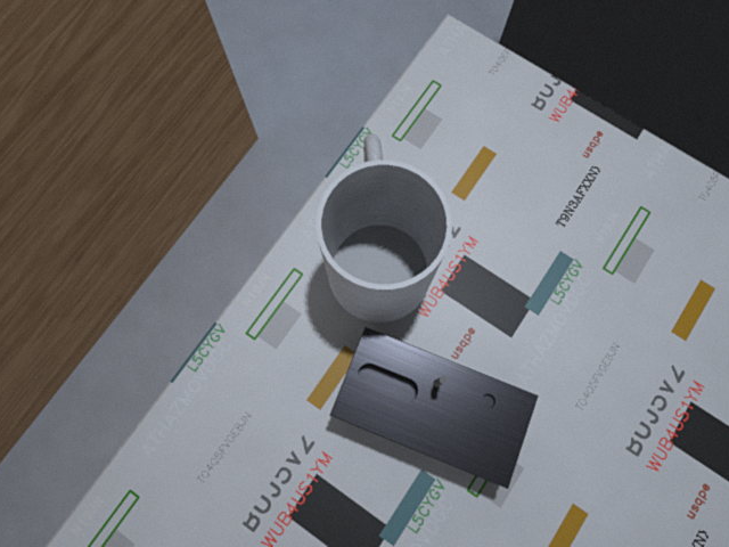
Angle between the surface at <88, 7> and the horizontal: 90 deg
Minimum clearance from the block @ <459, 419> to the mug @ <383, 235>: 1.0 cm
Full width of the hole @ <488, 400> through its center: 0.9 cm
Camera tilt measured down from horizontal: 76 deg
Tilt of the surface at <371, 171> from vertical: 1 deg
